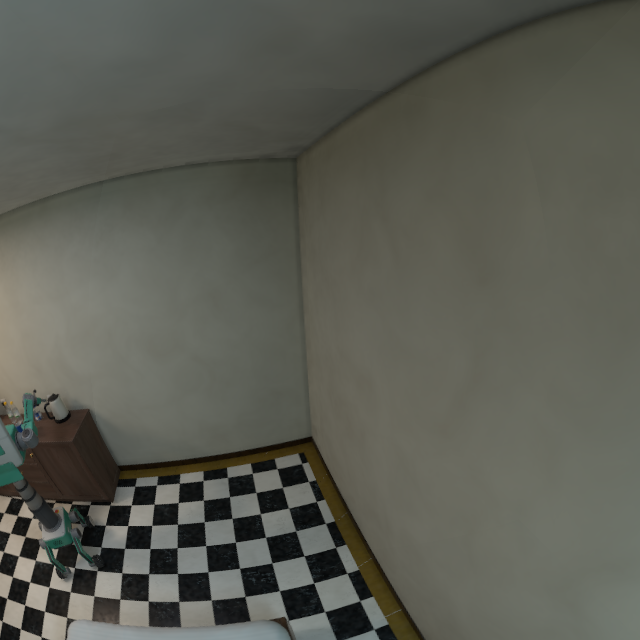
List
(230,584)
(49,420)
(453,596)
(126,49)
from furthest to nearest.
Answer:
(49,420)
(230,584)
(453,596)
(126,49)

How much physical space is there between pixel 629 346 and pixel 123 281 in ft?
8.239

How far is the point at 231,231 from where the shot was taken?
78.42 inches

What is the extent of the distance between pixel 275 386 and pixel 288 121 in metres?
2.038

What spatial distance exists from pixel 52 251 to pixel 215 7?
219.8cm

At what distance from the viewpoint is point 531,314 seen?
1.674 feet

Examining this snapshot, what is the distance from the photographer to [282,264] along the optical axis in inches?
86.35

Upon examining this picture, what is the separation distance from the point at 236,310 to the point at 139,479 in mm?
1960

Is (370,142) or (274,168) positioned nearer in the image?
(370,142)

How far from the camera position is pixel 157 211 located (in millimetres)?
1765

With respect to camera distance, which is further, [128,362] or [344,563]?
[128,362]

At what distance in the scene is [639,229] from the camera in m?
0.250

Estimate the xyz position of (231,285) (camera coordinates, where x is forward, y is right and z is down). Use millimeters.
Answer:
(2117, -658, -257)

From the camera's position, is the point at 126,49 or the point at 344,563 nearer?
the point at 126,49

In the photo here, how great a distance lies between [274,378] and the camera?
8.125ft

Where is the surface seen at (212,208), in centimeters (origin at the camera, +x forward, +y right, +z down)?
(189.4, -76.2, -79.0)

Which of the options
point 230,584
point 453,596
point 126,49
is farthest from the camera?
point 230,584

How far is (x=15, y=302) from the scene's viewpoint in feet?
4.905

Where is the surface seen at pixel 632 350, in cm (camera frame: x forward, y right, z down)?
(29.0, 52.1, 5.1)

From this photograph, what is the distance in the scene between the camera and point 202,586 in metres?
1.315

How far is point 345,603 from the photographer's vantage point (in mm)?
1255

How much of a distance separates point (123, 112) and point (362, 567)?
2744 mm

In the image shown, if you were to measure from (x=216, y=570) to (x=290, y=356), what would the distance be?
72.23 inches
